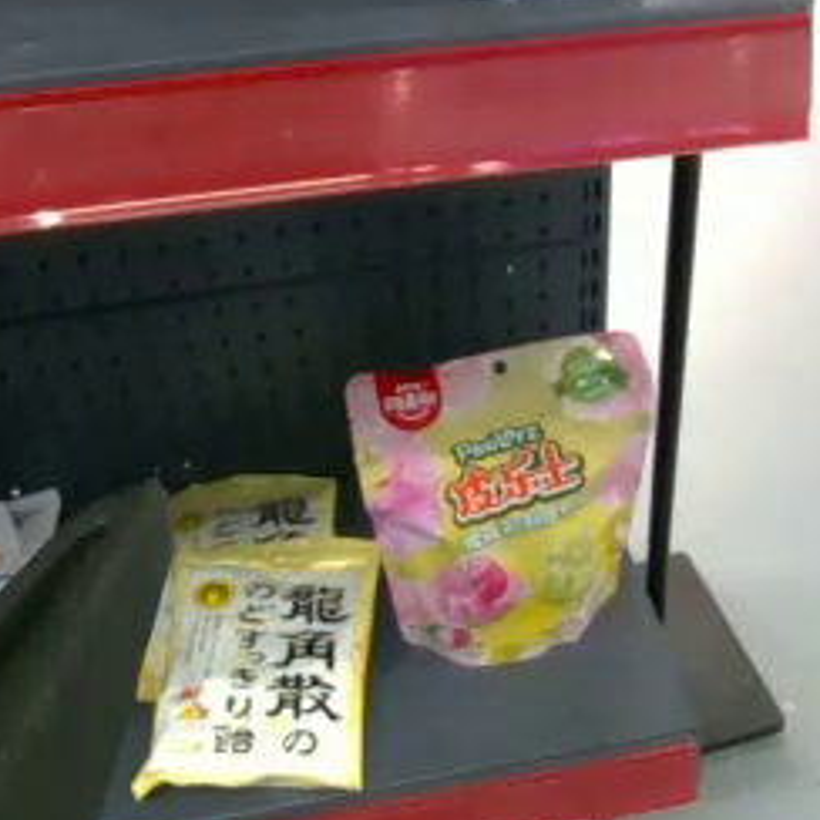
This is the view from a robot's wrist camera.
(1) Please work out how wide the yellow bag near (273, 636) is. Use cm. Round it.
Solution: Looks like 12 cm.
